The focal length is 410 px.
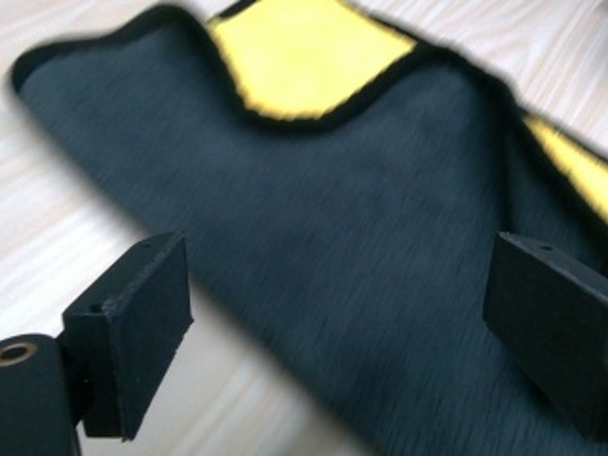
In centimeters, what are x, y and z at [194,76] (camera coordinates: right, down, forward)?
(-4.9, -6.8, 18.6)

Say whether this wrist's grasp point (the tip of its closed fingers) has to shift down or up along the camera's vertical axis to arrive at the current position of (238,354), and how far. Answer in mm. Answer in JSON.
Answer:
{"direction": "down", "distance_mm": 35}

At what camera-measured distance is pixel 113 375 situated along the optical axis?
0.066m

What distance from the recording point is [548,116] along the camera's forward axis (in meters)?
0.227

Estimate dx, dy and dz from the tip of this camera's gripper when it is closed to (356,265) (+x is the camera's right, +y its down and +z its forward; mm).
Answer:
(10, 6, 41)

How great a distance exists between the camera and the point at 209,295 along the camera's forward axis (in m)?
0.148

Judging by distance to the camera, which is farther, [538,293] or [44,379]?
[538,293]

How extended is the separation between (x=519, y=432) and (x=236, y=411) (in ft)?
0.293

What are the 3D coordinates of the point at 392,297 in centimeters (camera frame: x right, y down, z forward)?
(3.2, 2.5, 15.0)

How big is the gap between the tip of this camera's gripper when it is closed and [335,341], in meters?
0.037

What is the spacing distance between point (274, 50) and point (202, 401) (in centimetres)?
17.7

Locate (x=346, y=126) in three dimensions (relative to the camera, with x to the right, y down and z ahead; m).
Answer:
(0.020, -0.047, 0.192)

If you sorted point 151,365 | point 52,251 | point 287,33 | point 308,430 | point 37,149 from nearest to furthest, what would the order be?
point 151,365 → point 308,430 → point 52,251 → point 37,149 → point 287,33

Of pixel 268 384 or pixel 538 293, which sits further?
pixel 268 384

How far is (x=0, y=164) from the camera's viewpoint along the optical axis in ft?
0.552

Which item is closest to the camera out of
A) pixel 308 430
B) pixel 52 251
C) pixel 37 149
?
pixel 308 430

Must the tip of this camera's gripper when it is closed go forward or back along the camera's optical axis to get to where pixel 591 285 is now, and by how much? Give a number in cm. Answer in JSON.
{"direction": "back", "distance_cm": 4.4}

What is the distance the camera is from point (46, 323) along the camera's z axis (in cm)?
13.8

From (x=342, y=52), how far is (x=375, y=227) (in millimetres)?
120

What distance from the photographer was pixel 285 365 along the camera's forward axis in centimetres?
13.9

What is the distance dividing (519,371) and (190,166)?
0.143 meters

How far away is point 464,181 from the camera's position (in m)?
0.182

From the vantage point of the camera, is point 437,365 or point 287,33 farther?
point 287,33

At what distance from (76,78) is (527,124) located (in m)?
0.204

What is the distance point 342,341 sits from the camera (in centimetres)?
13.6

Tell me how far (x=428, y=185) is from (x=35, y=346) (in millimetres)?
155

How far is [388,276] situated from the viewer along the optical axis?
154 mm
